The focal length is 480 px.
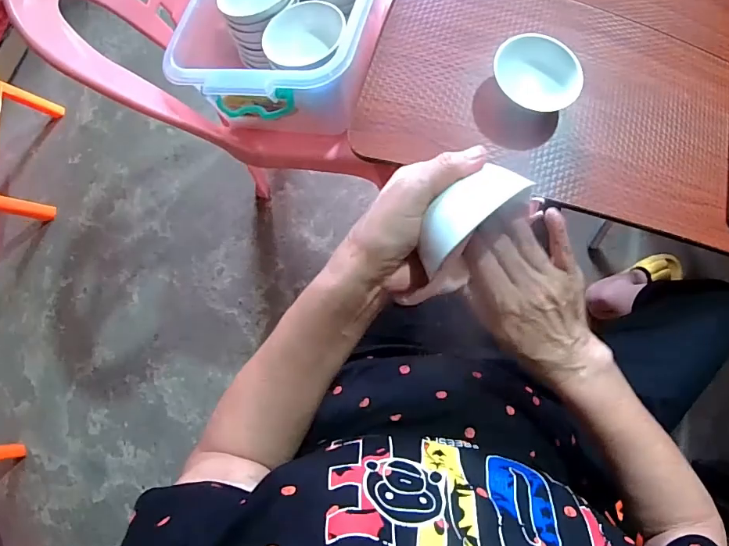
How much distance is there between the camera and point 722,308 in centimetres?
45.1

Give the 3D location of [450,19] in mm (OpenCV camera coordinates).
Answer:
(88, -315, 529)

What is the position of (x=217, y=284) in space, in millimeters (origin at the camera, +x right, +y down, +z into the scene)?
(-346, 22, 1089)

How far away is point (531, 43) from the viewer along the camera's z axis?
46.6cm

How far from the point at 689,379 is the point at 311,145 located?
581mm

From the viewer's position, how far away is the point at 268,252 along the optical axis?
3.541 feet

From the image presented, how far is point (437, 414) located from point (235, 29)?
522 mm

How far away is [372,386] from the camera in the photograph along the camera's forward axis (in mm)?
430

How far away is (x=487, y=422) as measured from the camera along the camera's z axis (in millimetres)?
395

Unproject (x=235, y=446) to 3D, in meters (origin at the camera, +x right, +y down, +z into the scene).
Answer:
(-0.108, 0.133, 0.356)

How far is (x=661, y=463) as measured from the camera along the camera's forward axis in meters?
0.326

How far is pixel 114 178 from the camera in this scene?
45.09 inches

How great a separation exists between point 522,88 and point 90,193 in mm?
1155

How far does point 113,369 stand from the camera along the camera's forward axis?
42.34 inches

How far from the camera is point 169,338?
1075 millimetres

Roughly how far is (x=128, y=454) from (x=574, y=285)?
1.120m

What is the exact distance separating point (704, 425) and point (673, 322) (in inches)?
27.04

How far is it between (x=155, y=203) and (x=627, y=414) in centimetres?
112.6
